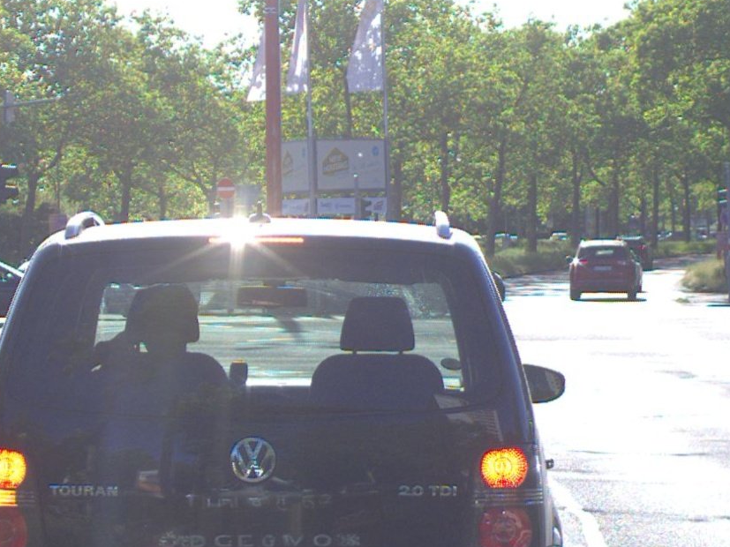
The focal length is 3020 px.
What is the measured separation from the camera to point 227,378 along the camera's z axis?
9674mm

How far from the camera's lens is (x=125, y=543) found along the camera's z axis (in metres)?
8.01

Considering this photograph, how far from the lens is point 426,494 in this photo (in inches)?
318

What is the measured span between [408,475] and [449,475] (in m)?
0.12

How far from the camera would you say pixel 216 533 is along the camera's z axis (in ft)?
26.4

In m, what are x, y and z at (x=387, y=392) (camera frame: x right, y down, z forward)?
(0.06, 0.31, 8.04)

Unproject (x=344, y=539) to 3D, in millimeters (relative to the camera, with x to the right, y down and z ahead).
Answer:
(-53, 701, 8014)

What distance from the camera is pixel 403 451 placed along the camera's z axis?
26.1 feet

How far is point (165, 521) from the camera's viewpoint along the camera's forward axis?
7.79 meters

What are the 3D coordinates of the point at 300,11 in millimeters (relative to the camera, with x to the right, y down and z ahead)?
(-1689, -6820, 79446)

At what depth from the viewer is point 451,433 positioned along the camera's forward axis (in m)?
7.93

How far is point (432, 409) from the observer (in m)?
9.66

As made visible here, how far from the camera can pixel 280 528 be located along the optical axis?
8001mm
